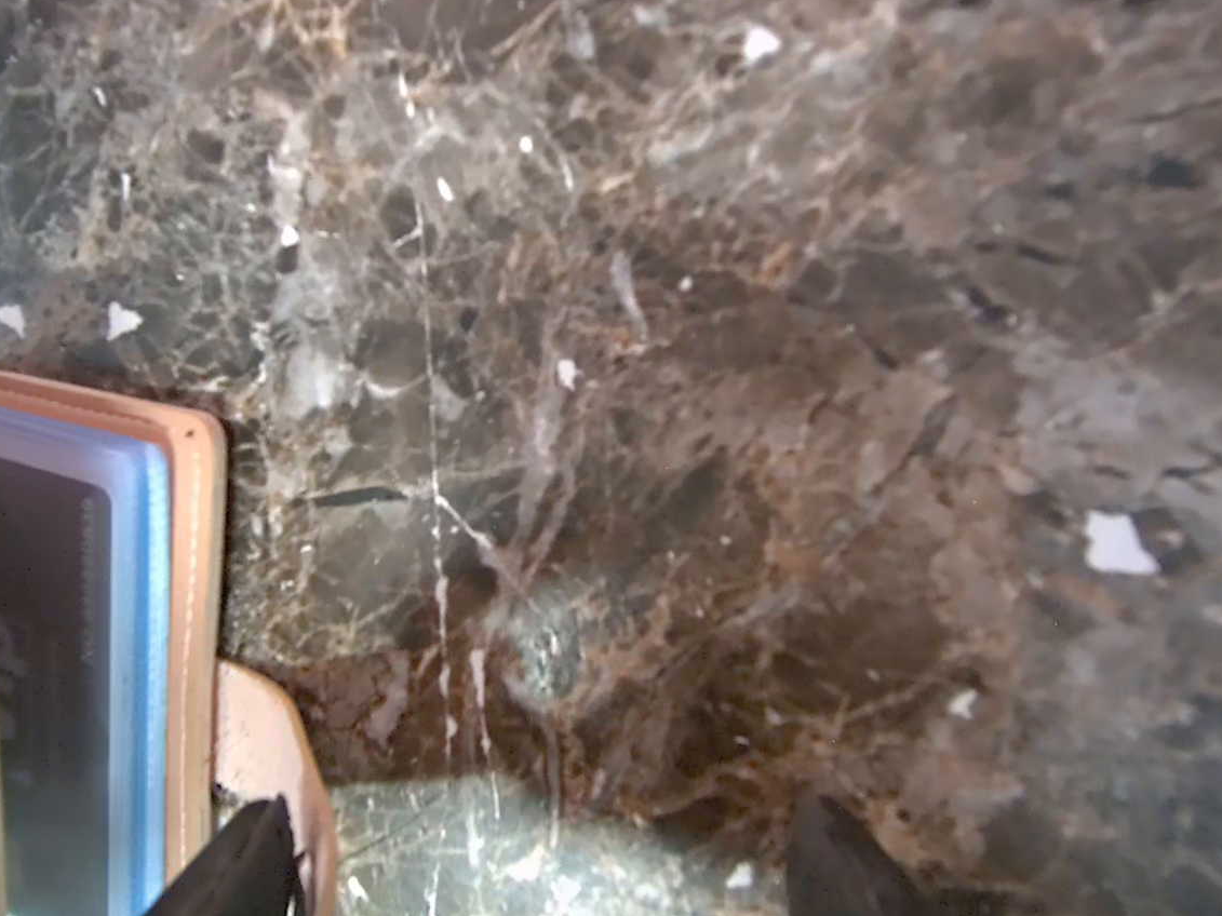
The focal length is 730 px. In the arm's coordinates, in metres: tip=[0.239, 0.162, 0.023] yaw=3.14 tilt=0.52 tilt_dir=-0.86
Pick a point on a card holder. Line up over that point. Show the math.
Card holder: at (214, 744)
Going straight down, the gripper lands at: (570, 777)
Gap right in the image: about -0.066 m
Gap up in the image: about -0.006 m (as if seen from straight overhead; perspective puts the point's pixel above the landing spot)
Image right, in the arm's axes = (cos(yaw), sin(yaw)) = (cos(3.14), sin(3.14)) = (-1.000, 0.002)
Image up, in the arm's axes = (-sin(yaw), cos(yaw)) = (-0.002, -1.000)
Move = gap right * image right + gap up * image up = -0.066 * (-1.000, 0.002) + (-0.006) * (-0.002, -1.000) = (0.066, 0.006) m
Target = tip + move = (0.239, 0.162) + (0.066, 0.006) = (0.305, 0.168) m
Distance to move = sqrt(0.066^2 + 0.006^2) = 0.066 m
Lined up before moving (within 0.02 m)? 0.066 >= 0.02, so no
